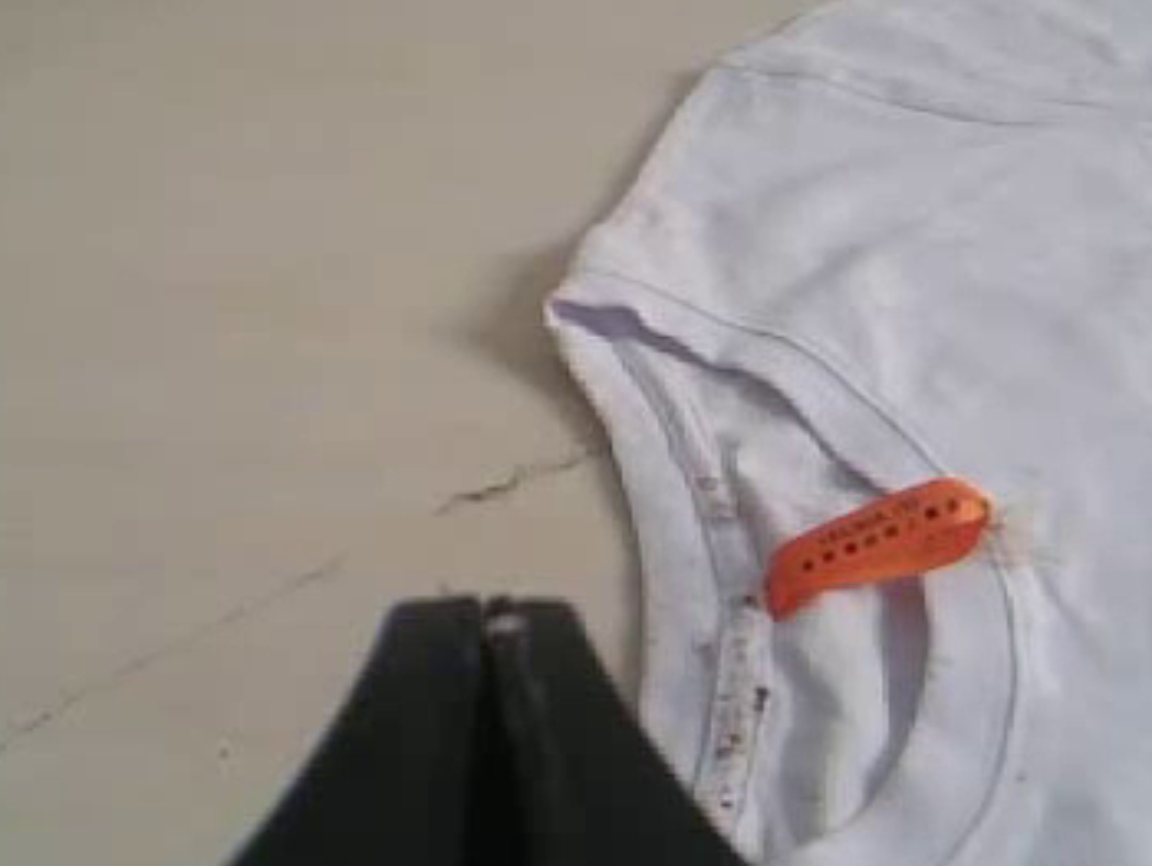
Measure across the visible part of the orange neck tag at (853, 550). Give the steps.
Physical span ≈ 5.1 cm
Endpoints: (764, 580), (993, 505)
Span in the image = √((993 - 764)² + (580 - 505)²) = 241 px
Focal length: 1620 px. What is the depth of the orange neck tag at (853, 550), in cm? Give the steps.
Distance from the camera = focal length · physical span / span in the image = 1620 · 5.1 / 241 = 34.3 cm
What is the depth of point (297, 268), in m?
0.46
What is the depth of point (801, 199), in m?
0.49
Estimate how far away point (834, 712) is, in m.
0.33
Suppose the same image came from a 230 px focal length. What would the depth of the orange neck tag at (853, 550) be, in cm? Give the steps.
Distance from the camera = focal length · physical span / span in the image = 230 · 5.1 / 241 = 4.9 cm
